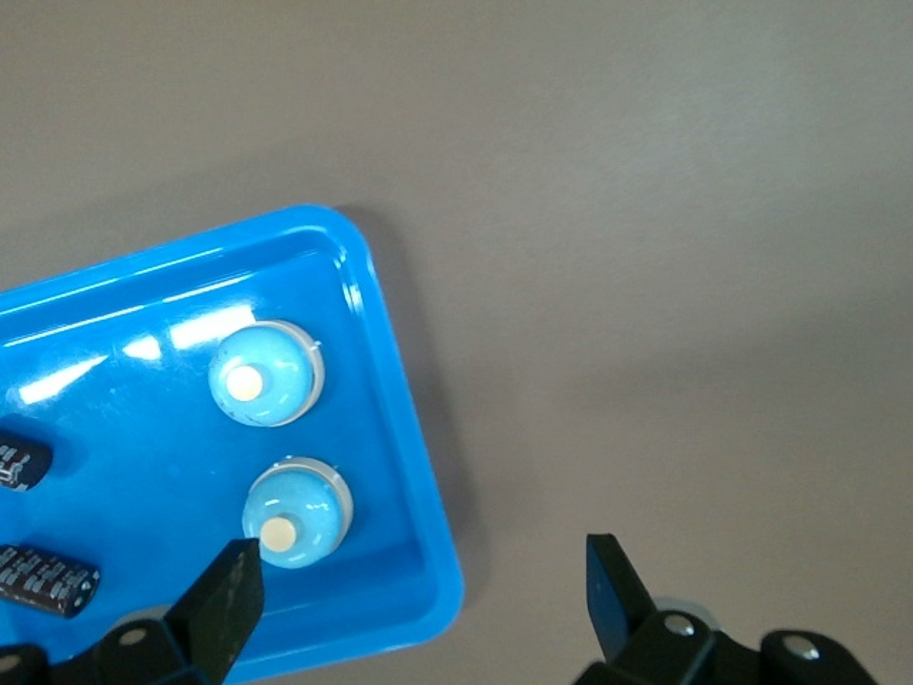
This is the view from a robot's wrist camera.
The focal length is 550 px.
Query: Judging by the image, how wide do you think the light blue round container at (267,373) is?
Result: 6.1 centimetres
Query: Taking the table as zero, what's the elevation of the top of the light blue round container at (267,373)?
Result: 4.5 centimetres
